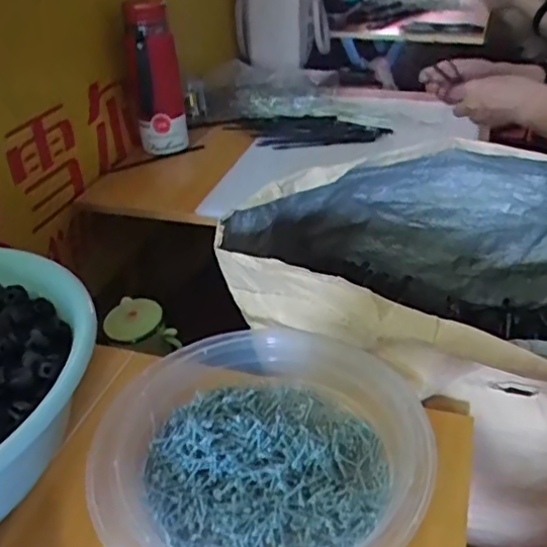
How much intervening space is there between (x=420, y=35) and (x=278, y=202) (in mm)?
1051

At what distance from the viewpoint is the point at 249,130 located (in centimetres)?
104.4

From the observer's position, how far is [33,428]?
0.39 meters

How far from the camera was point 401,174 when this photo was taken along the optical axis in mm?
608

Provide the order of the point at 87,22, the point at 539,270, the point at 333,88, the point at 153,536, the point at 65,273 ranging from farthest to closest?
the point at 333,88, the point at 87,22, the point at 539,270, the point at 65,273, the point at 153,536

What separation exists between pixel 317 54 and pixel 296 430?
1.14 metres

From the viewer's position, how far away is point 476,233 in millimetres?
622

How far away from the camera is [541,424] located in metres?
0.47

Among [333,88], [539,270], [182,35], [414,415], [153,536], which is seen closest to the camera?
[153,536]

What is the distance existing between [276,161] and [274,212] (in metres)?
0.42

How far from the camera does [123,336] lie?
2.582 feet

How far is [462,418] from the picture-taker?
45.7 centimetres

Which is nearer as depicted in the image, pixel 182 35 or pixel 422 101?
pixel 422 101

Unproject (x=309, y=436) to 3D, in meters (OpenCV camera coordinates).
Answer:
(0.026, 0.118, 0.427)

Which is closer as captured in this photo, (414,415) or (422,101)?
(414,415)

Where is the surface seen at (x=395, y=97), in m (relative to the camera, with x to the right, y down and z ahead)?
(0.236, -0.338, 1.141)

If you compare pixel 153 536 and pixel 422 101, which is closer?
pixel 153 536

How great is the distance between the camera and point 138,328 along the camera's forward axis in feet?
2.60

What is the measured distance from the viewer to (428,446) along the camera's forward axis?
0.38 meters

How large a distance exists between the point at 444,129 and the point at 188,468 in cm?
85.0

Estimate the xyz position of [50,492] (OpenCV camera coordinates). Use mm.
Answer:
(-158, 155, 419)

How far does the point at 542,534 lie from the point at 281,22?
43.65 inches

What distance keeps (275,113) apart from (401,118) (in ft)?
0.75
